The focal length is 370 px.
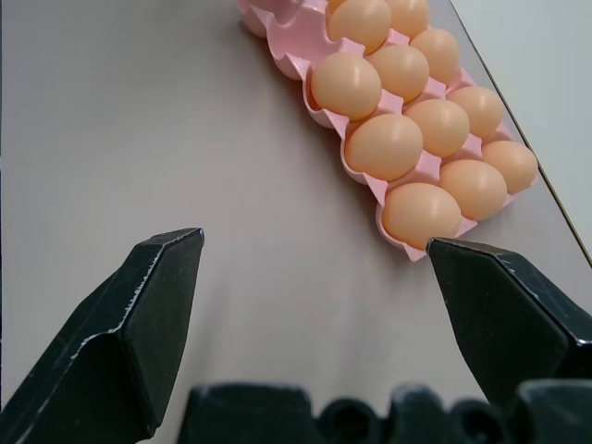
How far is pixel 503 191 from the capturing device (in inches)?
8.56

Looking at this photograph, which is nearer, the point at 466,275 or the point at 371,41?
the point at 466,275

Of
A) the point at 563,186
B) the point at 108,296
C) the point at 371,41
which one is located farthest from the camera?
the point at 563,186

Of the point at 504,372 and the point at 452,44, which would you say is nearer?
the point at 504,372

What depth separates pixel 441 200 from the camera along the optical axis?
20.1cm

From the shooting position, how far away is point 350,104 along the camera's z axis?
0.212 metres

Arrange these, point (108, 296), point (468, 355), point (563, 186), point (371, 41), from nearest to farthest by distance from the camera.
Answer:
1. point (108, 296)
2. point (468, 355)
3. point (371, 41)
4. point (563, 186)

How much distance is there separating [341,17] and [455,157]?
0.396 feet

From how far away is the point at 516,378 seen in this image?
0.221 ft

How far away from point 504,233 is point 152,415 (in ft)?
0.851

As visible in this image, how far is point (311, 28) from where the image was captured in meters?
0.249

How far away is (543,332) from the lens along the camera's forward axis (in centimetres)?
6.1

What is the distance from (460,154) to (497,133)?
0.138 ft

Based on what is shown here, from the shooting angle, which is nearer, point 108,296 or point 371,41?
point 108,296

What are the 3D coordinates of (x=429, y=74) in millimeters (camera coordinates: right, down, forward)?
(96, -103, 254)

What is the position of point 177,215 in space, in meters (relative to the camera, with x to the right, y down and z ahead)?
(-0.060, -0.003, 0.190)

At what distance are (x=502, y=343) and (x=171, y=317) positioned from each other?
0.067 metres

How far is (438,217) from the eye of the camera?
197mm

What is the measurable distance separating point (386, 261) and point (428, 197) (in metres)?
0.045

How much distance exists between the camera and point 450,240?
0.097 m

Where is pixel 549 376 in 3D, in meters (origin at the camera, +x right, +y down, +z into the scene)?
(0.043, 0.026, 0.060)

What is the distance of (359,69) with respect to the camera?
0.693ft

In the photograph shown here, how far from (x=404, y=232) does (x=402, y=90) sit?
0.313ft
